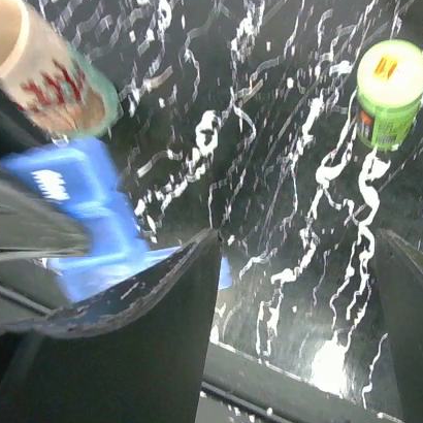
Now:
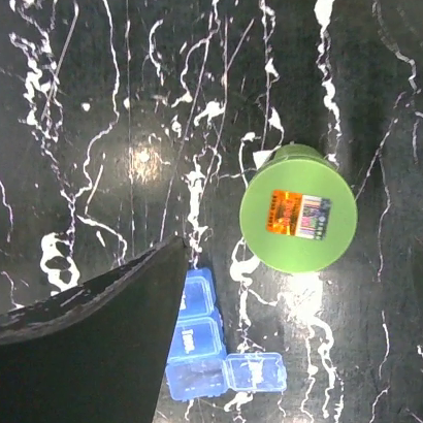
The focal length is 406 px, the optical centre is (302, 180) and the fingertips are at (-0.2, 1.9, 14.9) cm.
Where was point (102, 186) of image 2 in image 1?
[257, 94]
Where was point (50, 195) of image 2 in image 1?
[222, 88]
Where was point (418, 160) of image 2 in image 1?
out of view
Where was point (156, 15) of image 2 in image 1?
[329, 7]
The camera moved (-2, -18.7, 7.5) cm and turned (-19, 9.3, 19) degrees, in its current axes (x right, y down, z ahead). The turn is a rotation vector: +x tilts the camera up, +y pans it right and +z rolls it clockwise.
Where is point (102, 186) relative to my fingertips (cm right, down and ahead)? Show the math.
Match in image 1: (257, 94)
Lens distortion: small
Without the rotation = (257, 94) rotated by (19, -9.3, -19) degrees = (123, -32)
Shift in y = -32 - 186 = -218 px
Pixels from centre = -32 - 180 = -212 px
Depth = (focal length * move down - pixels from centre * move ahead) / shift = (406 * (-18.7) - (-212) * 7.5) / (-218) = (-7592.2 - (-1590)) / (-218) = -6002.2 / (-218) = 27.5 cm
Right of the camera ~ -13.7 cm
Down from the camera ~ 0.4 cm
Offset = (right, down, depth) - fingertips = (-13.7, 0.4, 27.5) - (-0.2, 1.9, 14.9) = (-13.5, -1.5, 12.6) cm
Is that point where the fingertips would close? no
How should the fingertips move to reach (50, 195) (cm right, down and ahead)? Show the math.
Match in image 1: (222, 88)
Lens distortion: small
Without the rotation = (222, 88) rotated by (19, -9.3, -19) degrees = (79, -27)
Shift in y = -27 - 195 = -222 px
Pixels from centre = -27 - 180 = -207 px
Depth = (focal length * move down - pixels from centre * move ahead) / shift = (406 * (-18.7) - (-207) * 7.5) / (-222) = (-7592.2 - (-1552.5)) / (-222) = -6039.7 / (-222) = 27.2 cm
Right of the camera ~ -17.1 cm
Down from the camera ~ 1.0 cm
Offset = (right, down, depth) - fingertips = (-17.1, 1.0, 27.2) - (-0.2, 1.9, 14.9) = (-16.9, -0.9, 12.3) cm
Is that point where the fingertips would close? no
